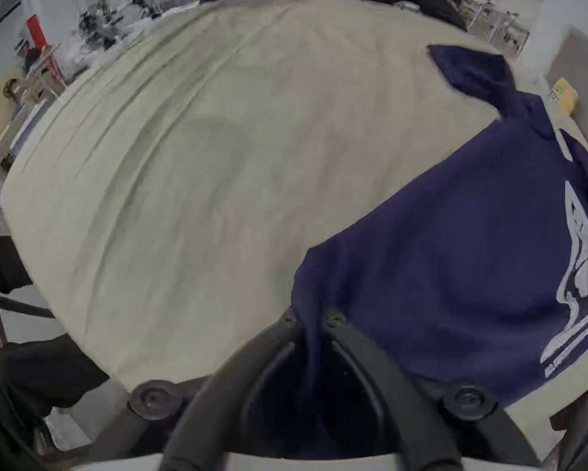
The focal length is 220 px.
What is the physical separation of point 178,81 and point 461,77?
42.6 centimetres

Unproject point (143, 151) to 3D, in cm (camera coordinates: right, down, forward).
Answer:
(-16.4, -8.5, 19.2)

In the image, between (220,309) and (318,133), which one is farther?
(318,133)

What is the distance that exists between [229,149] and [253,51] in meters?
0.215

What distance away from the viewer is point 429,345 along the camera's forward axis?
117 mm

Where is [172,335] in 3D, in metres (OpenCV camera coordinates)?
(-0.084, 0.069, 0.129)

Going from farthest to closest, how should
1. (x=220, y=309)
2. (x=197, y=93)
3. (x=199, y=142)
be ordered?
(x=197, y=93) > (x=199, y=142) > (x=220, y=309)

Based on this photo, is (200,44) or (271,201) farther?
(200,44)

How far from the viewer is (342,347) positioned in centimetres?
7.6

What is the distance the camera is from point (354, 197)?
0.513 feet

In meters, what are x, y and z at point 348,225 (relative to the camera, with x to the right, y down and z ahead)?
(0.037, -0.007, 0.149)

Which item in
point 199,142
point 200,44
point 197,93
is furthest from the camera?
point 200,44

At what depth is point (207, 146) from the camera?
0.184 meters

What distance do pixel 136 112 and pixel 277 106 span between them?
0.208 m

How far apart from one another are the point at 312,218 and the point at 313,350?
0.088 m

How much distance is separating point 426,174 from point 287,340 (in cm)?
16.3

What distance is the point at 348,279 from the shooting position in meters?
0.132

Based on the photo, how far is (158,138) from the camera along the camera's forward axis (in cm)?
19.6

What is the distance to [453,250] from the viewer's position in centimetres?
13.0

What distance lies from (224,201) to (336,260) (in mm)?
93

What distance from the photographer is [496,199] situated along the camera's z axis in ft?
0.433

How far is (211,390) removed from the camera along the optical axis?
57mm

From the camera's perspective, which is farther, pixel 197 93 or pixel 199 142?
pixel 197 93
